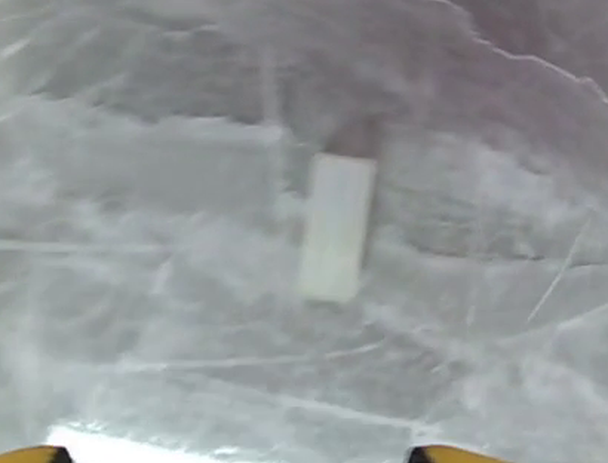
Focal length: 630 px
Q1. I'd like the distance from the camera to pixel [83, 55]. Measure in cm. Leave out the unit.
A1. 17.2

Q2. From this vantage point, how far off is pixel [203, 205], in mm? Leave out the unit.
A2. 174

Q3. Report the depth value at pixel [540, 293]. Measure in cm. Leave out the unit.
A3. 16.4

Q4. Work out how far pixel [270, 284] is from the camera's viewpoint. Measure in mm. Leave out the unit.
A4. 174

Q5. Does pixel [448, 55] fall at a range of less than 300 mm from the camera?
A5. Yes.

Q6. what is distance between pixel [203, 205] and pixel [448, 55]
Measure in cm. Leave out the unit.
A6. 7.8

